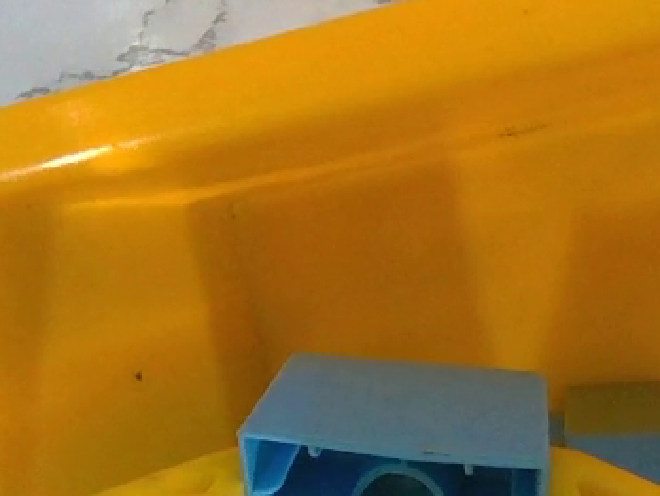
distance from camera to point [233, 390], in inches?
5.7 in.
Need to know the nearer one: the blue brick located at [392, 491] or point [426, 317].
The blue brick located at [392, 491] is closer to the camera.
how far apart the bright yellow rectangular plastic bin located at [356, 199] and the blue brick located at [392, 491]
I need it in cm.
Approximately 7.3 cm.
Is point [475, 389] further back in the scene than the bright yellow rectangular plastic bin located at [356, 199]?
no
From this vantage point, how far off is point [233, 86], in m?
Its depth is about 0.078 m.
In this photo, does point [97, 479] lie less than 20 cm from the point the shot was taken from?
yes
